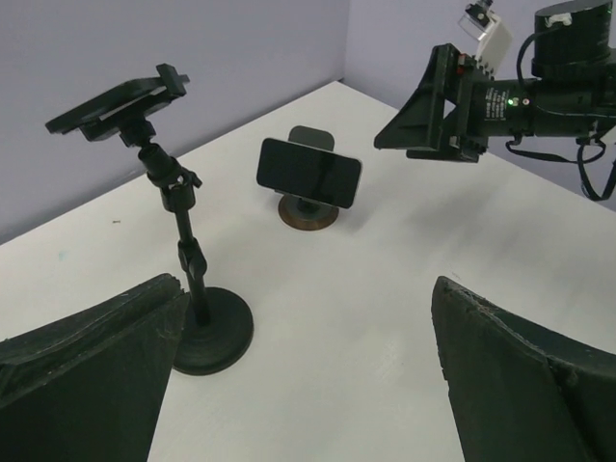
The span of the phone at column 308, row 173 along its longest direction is 0.142 meters.
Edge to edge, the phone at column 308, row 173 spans 0.070 meters.
